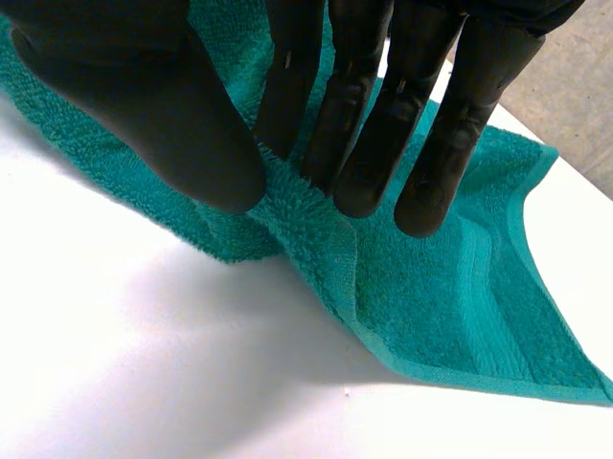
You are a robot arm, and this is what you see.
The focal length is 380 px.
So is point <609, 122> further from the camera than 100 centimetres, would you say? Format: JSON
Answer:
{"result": false}
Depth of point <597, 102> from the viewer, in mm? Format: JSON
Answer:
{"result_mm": 577}
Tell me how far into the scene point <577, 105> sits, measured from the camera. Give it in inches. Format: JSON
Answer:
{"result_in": 23.6}
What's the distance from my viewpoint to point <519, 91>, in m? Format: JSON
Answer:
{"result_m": 0.666}
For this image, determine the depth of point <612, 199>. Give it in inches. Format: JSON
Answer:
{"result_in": 22.6}
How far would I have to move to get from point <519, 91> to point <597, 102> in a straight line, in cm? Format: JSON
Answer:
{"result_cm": 12.3}
